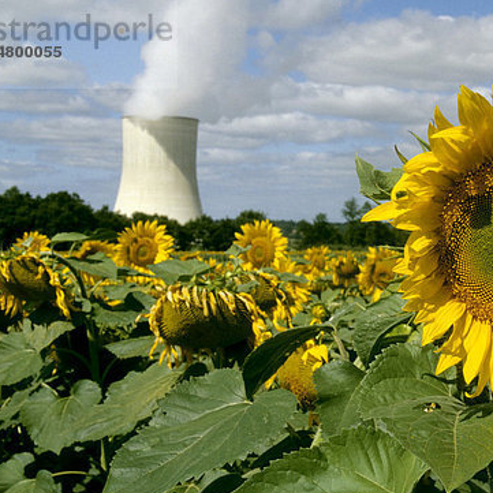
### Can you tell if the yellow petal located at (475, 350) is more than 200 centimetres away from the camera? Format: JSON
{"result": false}

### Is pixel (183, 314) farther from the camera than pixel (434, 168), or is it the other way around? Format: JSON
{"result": "pixel (183, 314)"}

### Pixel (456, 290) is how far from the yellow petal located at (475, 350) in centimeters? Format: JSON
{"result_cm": 5.6}

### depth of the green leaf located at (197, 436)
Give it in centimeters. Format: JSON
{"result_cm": 95.8}

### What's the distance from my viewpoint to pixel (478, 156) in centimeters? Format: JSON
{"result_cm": 87.5}

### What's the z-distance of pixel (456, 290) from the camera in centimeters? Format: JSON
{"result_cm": 88.4}

